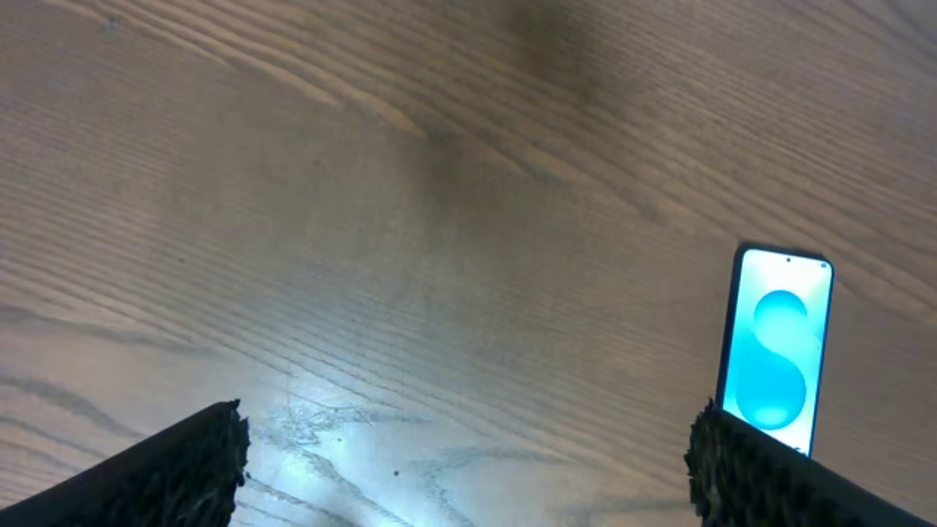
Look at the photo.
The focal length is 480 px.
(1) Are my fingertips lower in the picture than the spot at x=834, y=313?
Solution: yes
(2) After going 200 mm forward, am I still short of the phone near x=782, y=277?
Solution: yes
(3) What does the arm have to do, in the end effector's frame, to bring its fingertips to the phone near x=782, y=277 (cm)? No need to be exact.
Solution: 23 cm right, 9 cm down and 24 cm forward
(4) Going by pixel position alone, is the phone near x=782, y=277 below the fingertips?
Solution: no
